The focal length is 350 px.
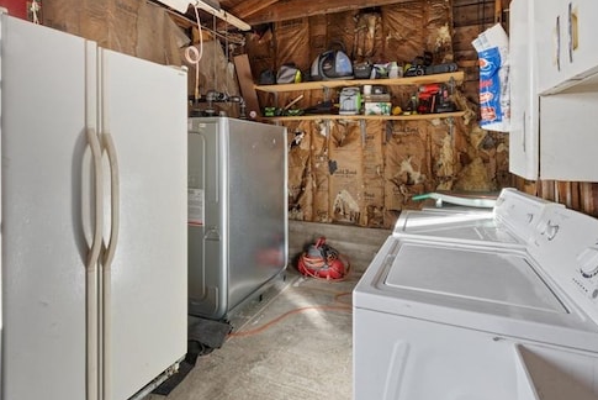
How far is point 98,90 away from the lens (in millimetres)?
1529

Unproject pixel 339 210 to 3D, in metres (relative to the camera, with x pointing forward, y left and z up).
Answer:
(4.10, -0.48, -0.13)

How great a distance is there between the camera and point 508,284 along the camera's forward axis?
996 millimetres

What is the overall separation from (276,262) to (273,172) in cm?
88

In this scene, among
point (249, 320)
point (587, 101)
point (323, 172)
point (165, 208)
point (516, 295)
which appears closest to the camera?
point (516, 295)

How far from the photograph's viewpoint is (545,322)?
0.75 m

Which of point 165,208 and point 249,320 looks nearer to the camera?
point 165,208

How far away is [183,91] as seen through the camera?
6.49 feet

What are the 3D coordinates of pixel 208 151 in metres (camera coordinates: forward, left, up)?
(2.66, 0.66, 0.35)

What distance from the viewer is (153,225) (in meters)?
1.80

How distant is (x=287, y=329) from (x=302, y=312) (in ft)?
1.00

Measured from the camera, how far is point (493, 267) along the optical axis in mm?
1162

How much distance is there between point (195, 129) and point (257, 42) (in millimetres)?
2118

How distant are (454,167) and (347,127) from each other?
122 centimetres

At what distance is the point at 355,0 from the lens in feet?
11.0

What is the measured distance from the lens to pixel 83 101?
4.82ft

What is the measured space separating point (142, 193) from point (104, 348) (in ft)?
2.36

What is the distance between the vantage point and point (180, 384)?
2.04 m

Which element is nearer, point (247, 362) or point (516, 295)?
point (516, 295)

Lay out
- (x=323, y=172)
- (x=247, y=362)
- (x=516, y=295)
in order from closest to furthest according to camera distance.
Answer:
(x=516, y=295) → (x=247, y=362) → (x=323, y=172)

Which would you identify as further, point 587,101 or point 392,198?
point 392,198

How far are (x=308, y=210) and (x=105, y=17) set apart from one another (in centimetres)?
261

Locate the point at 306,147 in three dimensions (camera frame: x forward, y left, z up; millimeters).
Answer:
(4194, -93, 604)
